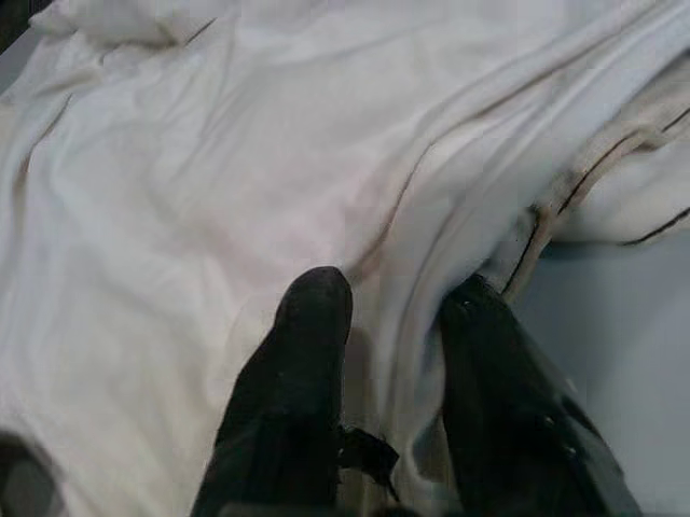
1. Now determine: the spot at (395, 392) or the spot at (333, 477), which is farther from the camera?
the spot at (395, 392)
2. which is deeper the spot at (49, 149) or the spot at (529, 167)
the spot at (49, 149)
3. Depth of the spot at (444, 46) minus depth of the spot at (394, 379)?
1.6 inches
4. How far from the spot at (49, 149) is the spot at (648, 224)?
9.8 inches
